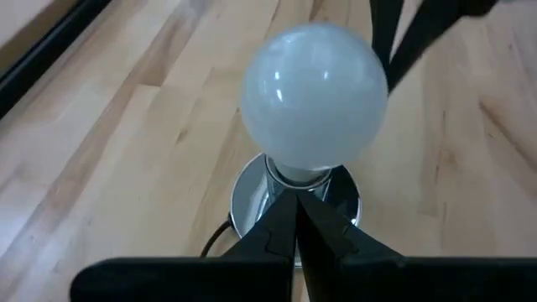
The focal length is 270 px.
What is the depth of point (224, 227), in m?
0.210
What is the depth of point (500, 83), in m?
0.272
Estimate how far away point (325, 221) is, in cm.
7.6
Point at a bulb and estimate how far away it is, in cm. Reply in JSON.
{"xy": [314, 101], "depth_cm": 8.9}
